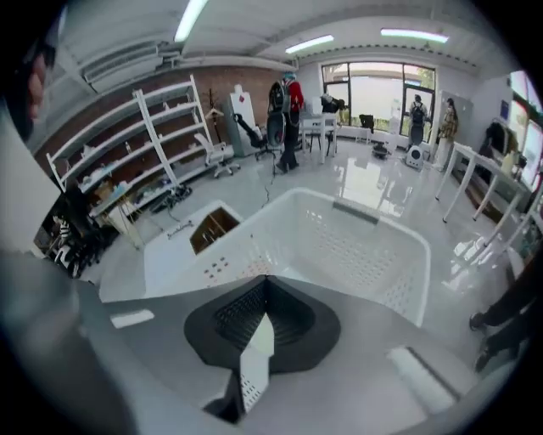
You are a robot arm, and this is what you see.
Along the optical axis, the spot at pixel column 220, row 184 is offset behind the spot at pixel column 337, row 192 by 0.65 m.
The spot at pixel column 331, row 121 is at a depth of 1.92 m.
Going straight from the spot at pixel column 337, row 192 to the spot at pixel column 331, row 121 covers 1.56 m.
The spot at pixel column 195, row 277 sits 0.16 m from the camera.
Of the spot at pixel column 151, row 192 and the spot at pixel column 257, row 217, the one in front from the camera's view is the spot at pixel column 257, row 217.
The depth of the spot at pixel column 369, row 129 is 2.72 m.
